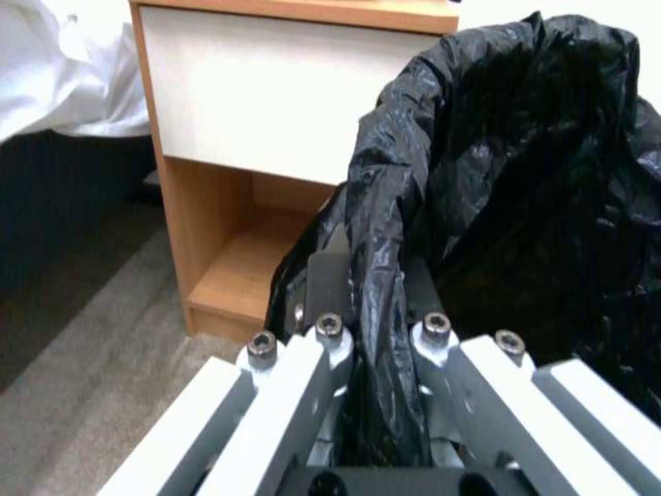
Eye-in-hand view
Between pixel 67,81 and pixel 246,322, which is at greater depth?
Pixel 246,322
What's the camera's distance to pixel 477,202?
17.4 centimetres
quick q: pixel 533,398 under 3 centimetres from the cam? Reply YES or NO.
NO
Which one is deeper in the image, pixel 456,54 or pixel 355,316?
Pixel 456,54
